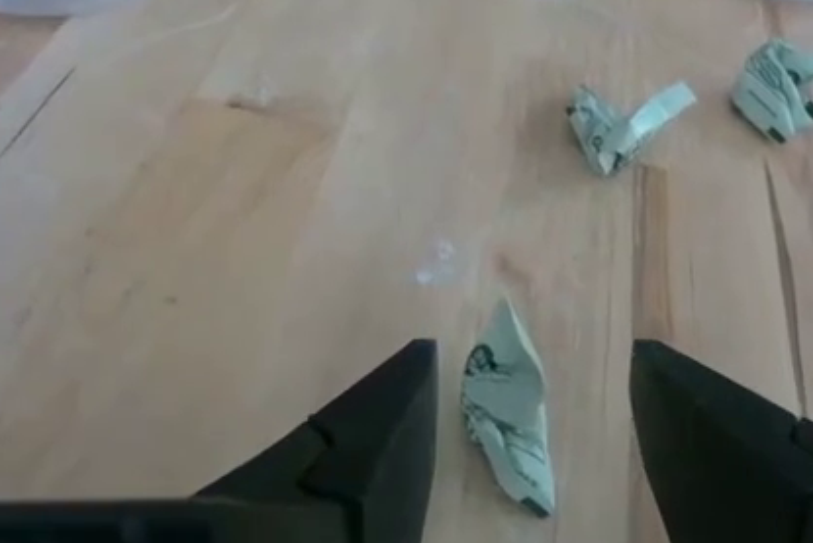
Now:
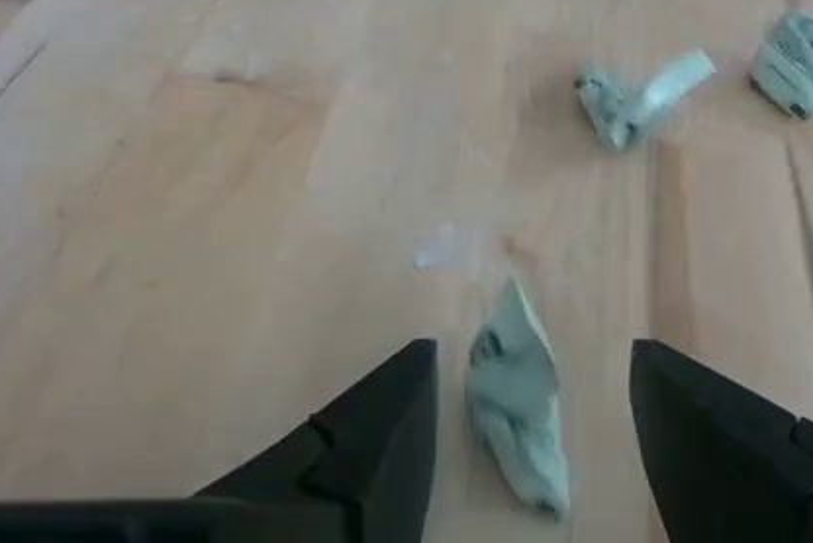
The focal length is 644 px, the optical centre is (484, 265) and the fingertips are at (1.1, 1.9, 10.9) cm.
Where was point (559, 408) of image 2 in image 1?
[547, 416]
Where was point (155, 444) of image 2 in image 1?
[173, 450]
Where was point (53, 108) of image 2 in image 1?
[81, 133]
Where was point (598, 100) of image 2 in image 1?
[588, 127]
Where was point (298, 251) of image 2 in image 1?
[309, 269]
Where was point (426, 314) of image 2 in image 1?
[426, 327]
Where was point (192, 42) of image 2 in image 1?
[209, 69]
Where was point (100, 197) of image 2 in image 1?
[126, 218]
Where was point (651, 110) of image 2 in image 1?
[636, 138]
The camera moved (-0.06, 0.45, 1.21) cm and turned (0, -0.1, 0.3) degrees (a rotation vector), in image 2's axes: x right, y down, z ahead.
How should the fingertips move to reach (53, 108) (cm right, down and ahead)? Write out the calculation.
Same point in image 1: (81, 133)
Lens distortion: small
With the camera's turn undone = (81, 133) rotated by (0, 0.1, -0.3) degrees = (82, 135)
Parallax in x = 82 − 53 = 29 px
Pixels from centre = 82 − 484 = -402 px
Depth = (focal length × move right − pixels from centre × move ahead) / parallax = (644 × (-0.06) − (-402) × 1.21) / 29 = (-38.64 − (-486.42)) / 29 = 447.78 / 29 = 15.4 cm
Right of the camera = (x − centre x) × depth / focal length = (53 − 484) × 15.4 / 644 = -10.3 cm
Down from the camera = (y − centre y) × depth / focal length = (108 − 265) × 15.4 / 644 = -3.8 cm
Offset = (right, down, depth) − fingertips = (-10.3, -3.8, 15.4) − (1.1, 1.9, 10.9) = (-11.4, -5.7, 4.5) cm
Would the fingertips close on that exact spot? no
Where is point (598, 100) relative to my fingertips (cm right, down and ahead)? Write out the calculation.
Same point in image 1: (588, 127)
Lens distortion: small
With the camera's turn undone = (588, 127) rotated by (0, 0.1, -0.3) degrees = (588, 126)
Parallax in y = 126 − 100 = 26 px
Pixels from centre = 126 − 265 = -139 px
Depth = (focal length × move down − pixels from centre × move ahead) / parallax = (644 × 0.45 − (-139) × 1.21) / 26 = (289.8 − (-168.19)) / 26 = 457.99 / 26 = 17.6 cm
Right of the camera = (x − centre x) × depth / focal length = (598 − 484) × 17.6 / 644 = 3.1 cm
Down from the camera = (y − centre y) × depth / focal length = (100 − 265) × 17.6 / 644 = -4.5 cm
Offset = (right, down, depth) − fingertips = (3.1, -4.5, 17.6) − (1.1, 1.9, 10.9) = (2.0, -6.4, 6.7) cm
Would the fingertips close on that exact spot? no
